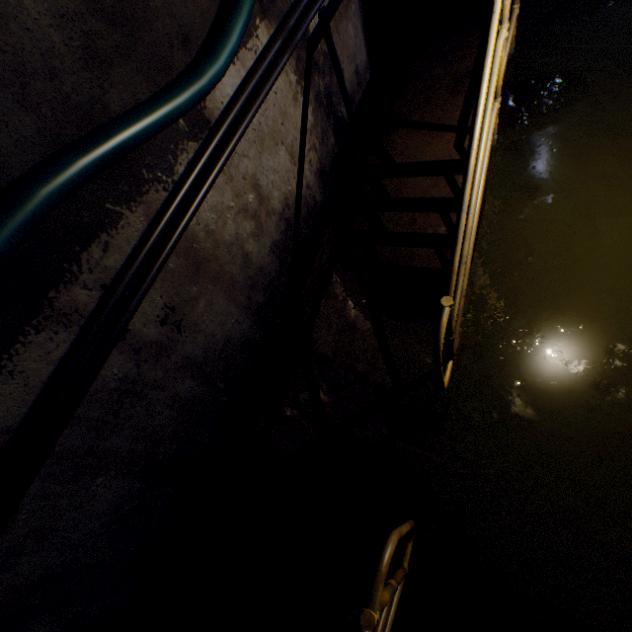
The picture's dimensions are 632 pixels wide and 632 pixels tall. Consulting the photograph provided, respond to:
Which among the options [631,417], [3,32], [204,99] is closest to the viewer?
[3,32]

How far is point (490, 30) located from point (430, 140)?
1.22 metres

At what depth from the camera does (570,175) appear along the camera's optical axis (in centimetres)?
325

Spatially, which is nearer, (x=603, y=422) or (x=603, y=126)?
(x=603, y=422)

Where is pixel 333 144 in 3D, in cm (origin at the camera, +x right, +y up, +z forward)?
(17, 173, 319)

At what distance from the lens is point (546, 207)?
10.5 ft

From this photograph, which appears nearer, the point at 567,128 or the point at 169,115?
the point at 169,115

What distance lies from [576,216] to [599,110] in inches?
59.0

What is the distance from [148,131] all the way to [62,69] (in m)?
0.33

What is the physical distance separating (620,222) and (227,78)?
3480mm

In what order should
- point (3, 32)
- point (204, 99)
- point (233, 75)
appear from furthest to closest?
1. point (233, 75)
2. point (204, 99)
3. point (3, 32)

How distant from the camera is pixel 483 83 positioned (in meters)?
1.66

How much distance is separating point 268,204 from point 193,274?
34.8 inches

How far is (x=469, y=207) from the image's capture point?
2123 millimetres

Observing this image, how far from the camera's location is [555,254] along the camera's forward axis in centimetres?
295

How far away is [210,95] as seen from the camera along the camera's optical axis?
1.86m

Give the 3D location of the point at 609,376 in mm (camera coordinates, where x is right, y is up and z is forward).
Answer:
(2226, -460, 2395)

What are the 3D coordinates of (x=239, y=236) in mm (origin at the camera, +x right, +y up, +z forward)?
(-550, 571, 2270)

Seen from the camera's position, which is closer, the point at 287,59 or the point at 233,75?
the point at 233,75

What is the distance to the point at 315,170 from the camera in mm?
2984

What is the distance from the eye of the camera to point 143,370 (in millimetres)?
1795

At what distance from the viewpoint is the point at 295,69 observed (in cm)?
249

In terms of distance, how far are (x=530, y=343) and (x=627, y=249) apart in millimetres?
1188
